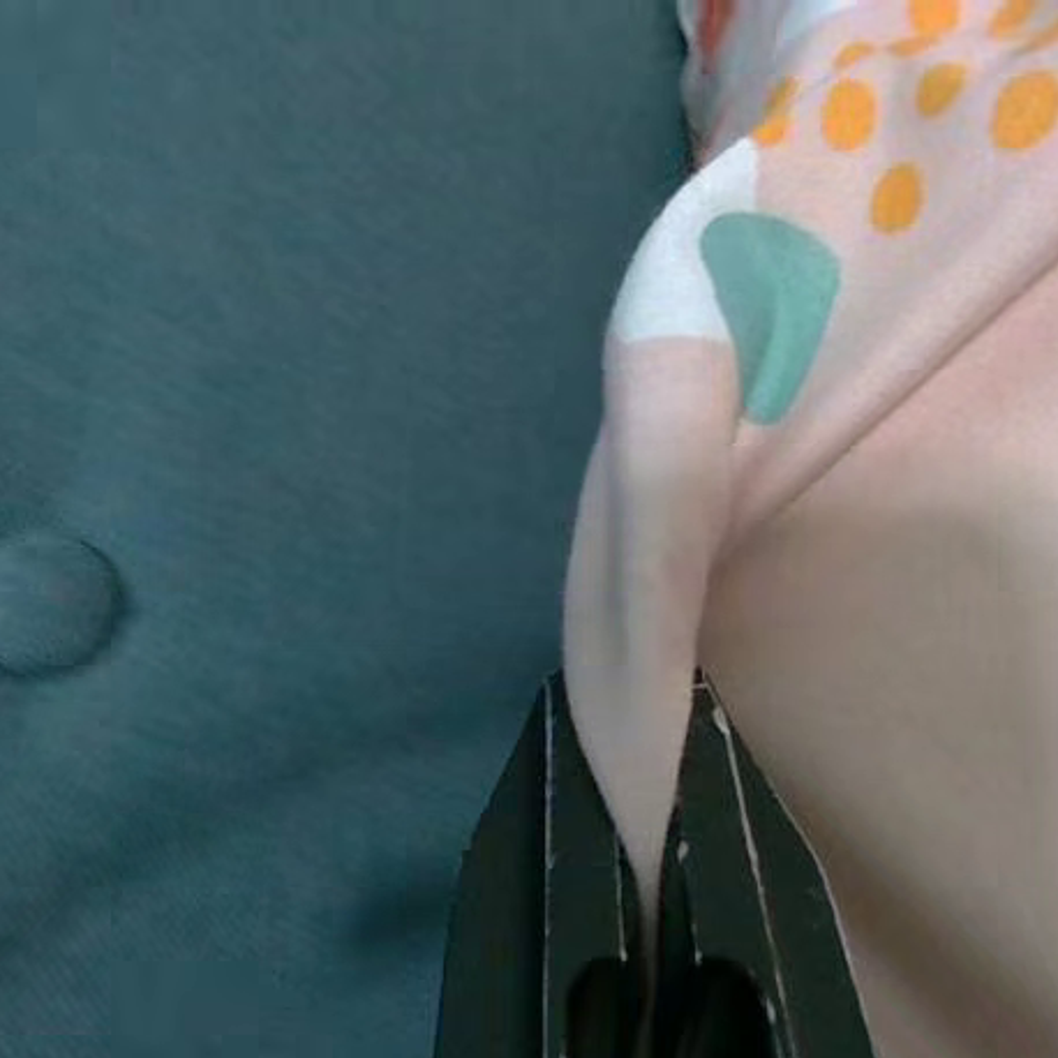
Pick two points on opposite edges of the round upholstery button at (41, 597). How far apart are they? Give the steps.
True size: about 2.1 cm
Edges: (32, 529), (52, 671)
Size in pixels = sqrt((52 - 32)^2 + (671 - 529)^2) = 143 px
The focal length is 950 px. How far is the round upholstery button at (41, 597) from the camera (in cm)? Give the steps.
Distance = focal length * true size / size in pixels = 950 * 2.1 / 143 = 14.0 cm
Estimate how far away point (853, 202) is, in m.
0.10
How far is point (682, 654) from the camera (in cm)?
8.1
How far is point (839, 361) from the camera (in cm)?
9.7
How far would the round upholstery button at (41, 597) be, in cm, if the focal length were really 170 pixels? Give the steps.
Distance = focal length * true size / size in pixels = 170 * 2.1 / 143 = 2.5 cm
